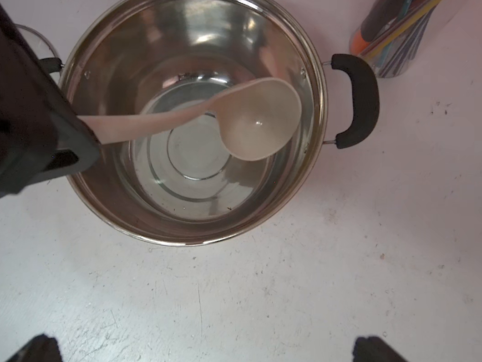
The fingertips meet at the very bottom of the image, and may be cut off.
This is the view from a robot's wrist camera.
Q: How would the gripper need to translate, in its own coordinates, for its tips to touch the black handle located at (x=364, y=85)? Use a full sentence.
A: For the tool tip to get to the black handle located at (x=364, y=85), move it 5 inches to the right, 1 inch up and 9 inches forward.
Q: For the fingers to point straight at the steel pot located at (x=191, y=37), how much horizontal and vertical travel is needed? Use a full sentence.
A: The in-plane displacement between the gripper axis and the steel pot amounts to 1 inch to the left and 3 inches up.
Q: How far does the TCP still need to travel forward to reach the level of the spoon? Use a full sentence.
A: Measured along the approach axis, the fingertips are short of the spoon by 11 inches.
